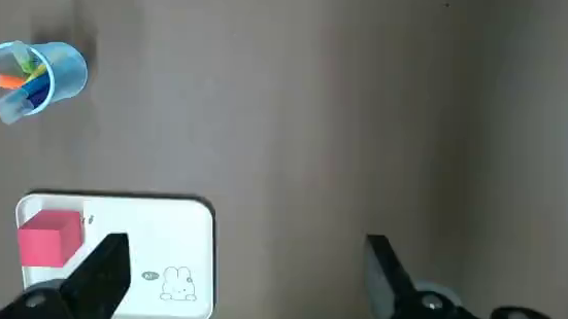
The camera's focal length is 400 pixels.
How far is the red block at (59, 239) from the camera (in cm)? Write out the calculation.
Actual size ≈ 8.9 cm
Edges: (18, 239), (82, 239)
Size in pixels = 82 − 18 = 64 px
Distance from the camera = focal length × actual size ÷ size in pixels = 400 × 8.9 ÷ 64 = 55.6 cm
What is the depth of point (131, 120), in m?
0.59
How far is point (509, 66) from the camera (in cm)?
56.9
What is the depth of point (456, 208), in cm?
61.4
